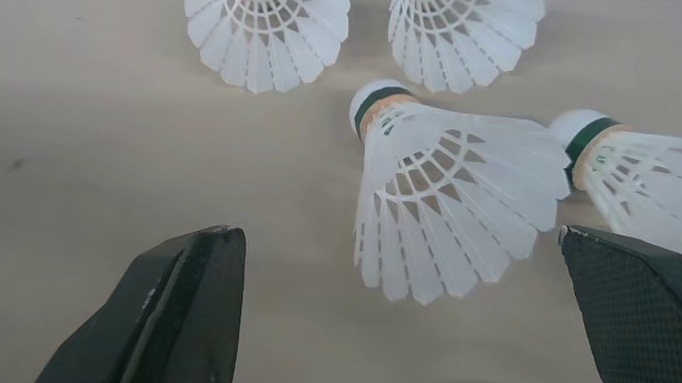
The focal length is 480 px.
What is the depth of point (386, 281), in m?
0.16
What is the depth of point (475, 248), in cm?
15.3
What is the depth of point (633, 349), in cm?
7.5
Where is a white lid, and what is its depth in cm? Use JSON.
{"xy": [382, 83], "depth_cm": 21.1}
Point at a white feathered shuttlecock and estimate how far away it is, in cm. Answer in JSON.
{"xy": [469, 6], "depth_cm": 22.0}
